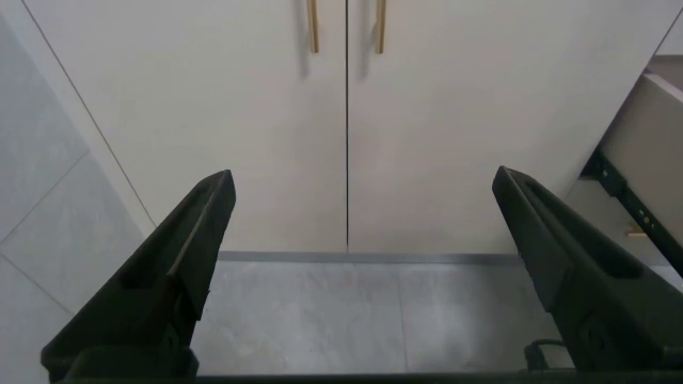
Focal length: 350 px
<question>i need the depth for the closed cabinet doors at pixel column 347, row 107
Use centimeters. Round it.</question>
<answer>Around 53 centimeters.</answer>
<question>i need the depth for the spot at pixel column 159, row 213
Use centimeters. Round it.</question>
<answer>It's roughly 69 centimeters from the lens.</answer>
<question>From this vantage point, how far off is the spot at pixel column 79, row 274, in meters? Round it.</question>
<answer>Maybe 0.55 meters.</answer>
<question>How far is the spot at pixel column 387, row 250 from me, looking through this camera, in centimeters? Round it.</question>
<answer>Estimated at 79 centimeters.</answer>
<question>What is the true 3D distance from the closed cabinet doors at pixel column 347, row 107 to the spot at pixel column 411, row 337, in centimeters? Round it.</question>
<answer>That's roughly 54 centimeters.</answer>
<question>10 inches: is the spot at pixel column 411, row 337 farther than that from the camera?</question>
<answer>yes</answer>
